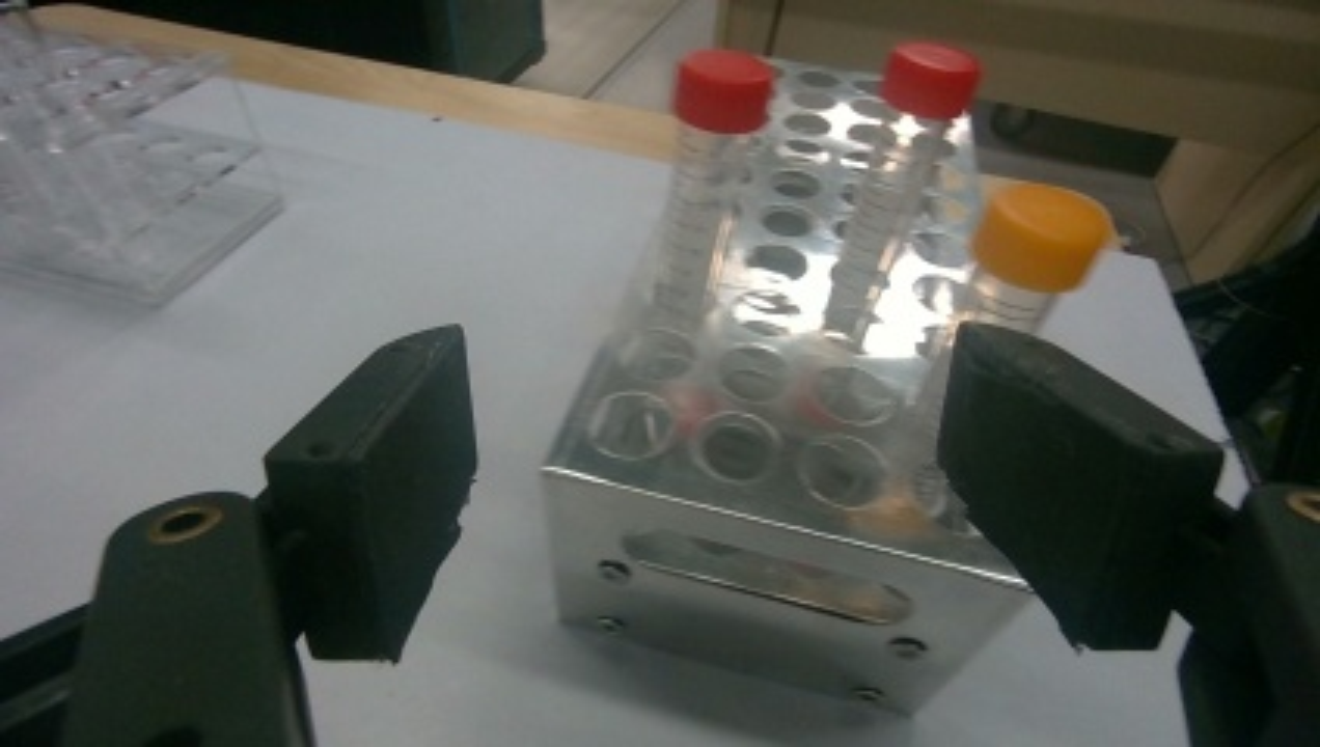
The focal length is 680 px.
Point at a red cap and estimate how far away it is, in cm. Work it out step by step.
Pixel: (726, 79)
Edges: (676, 83), (768, 99)
Apparent span = sqrt((768 - 676)**2 + (99 - 83)**2) = 93 px
Actual span ~ 1.9 cm
Depth = focal length * actual span / apparent span = 680 * 1.9 / 93 = 13.9 cm
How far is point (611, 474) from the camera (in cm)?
14.2
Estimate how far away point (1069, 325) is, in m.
0.305
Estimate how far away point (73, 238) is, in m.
0.265
